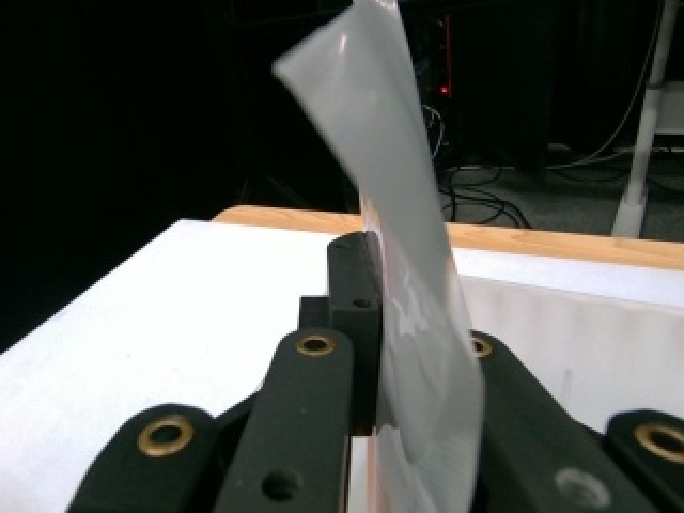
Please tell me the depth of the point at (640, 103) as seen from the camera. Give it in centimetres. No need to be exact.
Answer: It's about 156cm away.
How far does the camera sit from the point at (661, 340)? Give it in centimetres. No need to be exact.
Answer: I'd say 16cm.
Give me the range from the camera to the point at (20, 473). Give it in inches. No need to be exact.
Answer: Looks like 10in.
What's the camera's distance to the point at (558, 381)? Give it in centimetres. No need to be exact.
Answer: Maybe 18cm.
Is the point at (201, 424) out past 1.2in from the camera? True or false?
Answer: True
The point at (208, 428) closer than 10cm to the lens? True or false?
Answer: True
